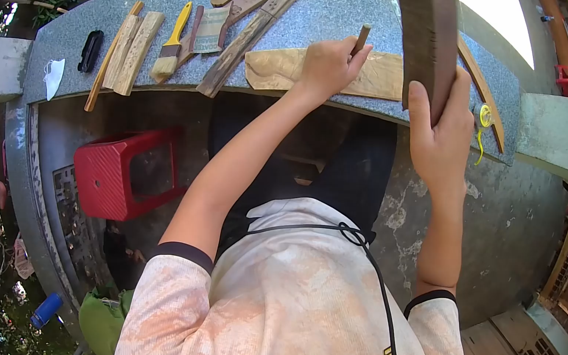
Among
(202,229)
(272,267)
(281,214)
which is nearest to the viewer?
(202,229)

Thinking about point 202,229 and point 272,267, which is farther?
point 272,267

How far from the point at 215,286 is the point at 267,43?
48.0 cm

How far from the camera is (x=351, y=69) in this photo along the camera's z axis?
0.331m

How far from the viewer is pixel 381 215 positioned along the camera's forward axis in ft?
3.958

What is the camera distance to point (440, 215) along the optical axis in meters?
0.241

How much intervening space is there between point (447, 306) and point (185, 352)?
1.243ft

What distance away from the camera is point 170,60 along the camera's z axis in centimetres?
34.7

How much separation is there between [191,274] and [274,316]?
111 mm

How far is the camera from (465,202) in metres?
1.319

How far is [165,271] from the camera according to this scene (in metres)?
0.222

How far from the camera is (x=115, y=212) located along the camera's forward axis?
636 millimetres

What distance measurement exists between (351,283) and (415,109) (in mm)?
259

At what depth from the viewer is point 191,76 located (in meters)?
0.396

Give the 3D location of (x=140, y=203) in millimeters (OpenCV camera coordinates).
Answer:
(-530, 88, 710)

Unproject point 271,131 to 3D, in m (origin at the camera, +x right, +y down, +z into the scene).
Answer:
(-0.018, -0.068, 0.334)

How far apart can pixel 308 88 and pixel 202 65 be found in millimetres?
222

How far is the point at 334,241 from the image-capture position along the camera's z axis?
404 mm

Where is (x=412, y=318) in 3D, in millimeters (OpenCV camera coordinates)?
(218, 229, 278)

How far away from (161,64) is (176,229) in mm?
305

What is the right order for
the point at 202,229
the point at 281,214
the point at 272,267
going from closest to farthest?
1. the point at 202,229
2. the point at 272,267
3. the point at 281,214
